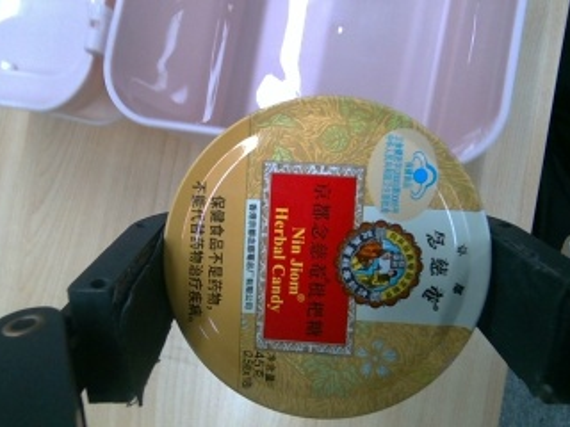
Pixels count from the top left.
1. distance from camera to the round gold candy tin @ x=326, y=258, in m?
0.078
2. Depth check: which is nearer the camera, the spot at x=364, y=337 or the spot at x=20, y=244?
spot at x=364, y=337
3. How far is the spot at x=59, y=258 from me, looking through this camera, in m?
0.298
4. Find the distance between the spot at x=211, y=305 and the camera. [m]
0.080
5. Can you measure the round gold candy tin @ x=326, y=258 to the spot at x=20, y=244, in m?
0.316
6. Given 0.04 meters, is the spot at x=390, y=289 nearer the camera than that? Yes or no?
no
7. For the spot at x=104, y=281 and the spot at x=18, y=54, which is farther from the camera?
spot at x=18, y=54
